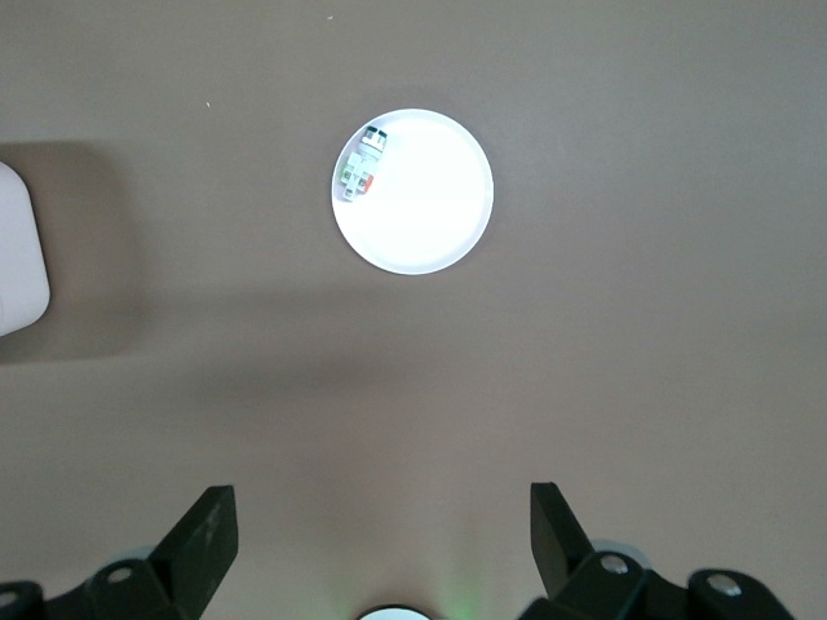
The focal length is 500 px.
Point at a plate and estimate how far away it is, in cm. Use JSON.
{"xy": [433, 213], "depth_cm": 58.7}
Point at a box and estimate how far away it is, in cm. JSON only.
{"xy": [16, 258], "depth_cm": 54.3}
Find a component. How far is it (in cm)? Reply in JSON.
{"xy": [358, 165], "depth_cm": 54.3}
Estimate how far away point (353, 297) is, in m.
0.608
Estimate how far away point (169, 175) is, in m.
0.577
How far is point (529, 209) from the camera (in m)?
0.589
